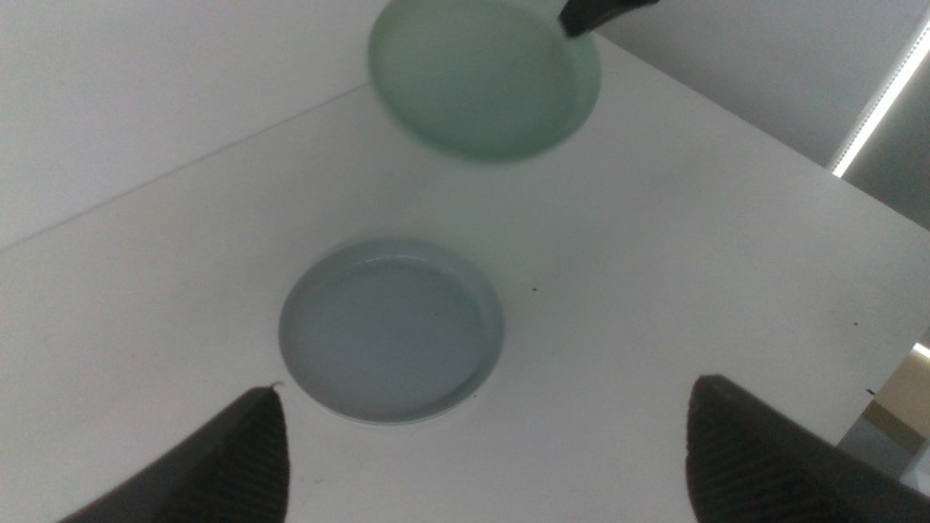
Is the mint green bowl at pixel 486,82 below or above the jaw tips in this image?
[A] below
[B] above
[B]
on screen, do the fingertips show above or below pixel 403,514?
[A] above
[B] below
[A]
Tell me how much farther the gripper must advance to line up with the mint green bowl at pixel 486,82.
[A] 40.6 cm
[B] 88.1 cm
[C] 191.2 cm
[A]
